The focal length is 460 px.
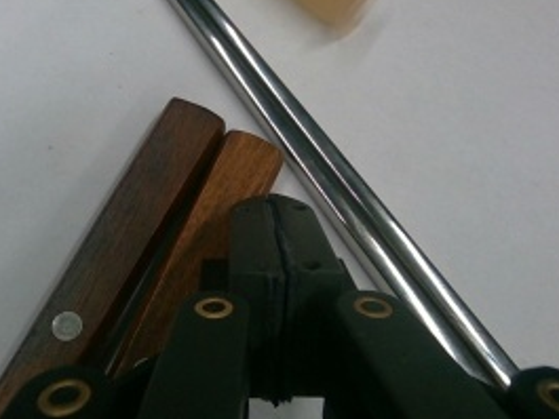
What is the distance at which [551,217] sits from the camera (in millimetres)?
141

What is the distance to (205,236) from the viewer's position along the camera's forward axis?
9.0cm

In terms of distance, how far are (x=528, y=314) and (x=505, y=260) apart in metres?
0.015

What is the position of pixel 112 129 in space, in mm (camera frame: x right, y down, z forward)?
(-44, -21, 117)

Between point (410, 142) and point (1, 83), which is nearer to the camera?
point (1, 83)

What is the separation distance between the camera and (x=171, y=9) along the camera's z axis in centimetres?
13.5

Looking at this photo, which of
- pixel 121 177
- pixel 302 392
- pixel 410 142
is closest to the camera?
pixel 302 392

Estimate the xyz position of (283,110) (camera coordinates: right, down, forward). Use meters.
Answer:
(0.001, -0.028, 0.131)

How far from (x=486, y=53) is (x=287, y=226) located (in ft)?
0.365

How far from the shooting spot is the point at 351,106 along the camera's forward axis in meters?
0.138

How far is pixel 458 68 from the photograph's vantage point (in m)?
0.154

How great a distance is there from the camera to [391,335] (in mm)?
64

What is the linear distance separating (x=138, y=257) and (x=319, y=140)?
0.066 metres

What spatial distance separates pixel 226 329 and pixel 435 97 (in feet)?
0.369

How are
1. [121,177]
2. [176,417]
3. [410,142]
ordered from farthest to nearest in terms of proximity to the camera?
[410,142] → [121,177] → [176,417]

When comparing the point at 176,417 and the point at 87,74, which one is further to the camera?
the point at 87,74

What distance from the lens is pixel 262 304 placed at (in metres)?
0.075

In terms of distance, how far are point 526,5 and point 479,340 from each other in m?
0.124

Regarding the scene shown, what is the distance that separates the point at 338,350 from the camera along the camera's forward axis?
6.9 centimetres

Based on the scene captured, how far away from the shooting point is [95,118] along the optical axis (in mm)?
117

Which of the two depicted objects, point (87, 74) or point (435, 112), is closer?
point (87, 74)

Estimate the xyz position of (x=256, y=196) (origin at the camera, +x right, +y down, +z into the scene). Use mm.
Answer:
(-5, -3, 97)
